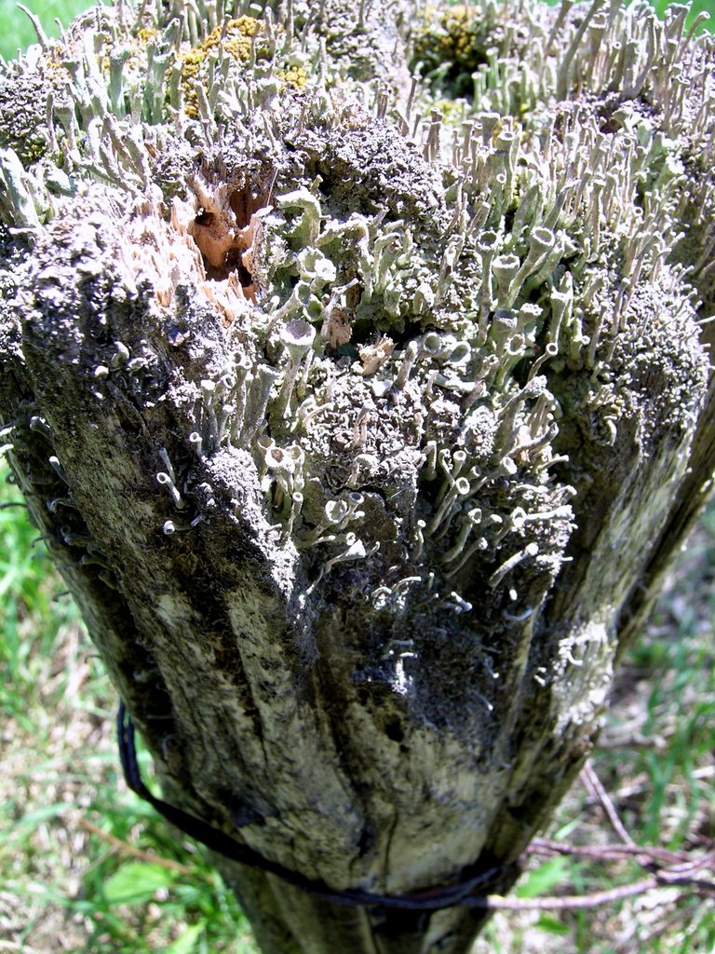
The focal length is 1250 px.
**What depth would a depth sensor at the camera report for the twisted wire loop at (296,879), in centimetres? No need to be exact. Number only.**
32

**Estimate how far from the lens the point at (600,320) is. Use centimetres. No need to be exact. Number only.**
28

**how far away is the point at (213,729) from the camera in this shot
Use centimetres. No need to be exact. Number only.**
29

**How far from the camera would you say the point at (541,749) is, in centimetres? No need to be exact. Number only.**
33

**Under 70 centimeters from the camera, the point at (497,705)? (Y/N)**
Y

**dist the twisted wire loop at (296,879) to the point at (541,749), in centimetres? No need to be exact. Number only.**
7

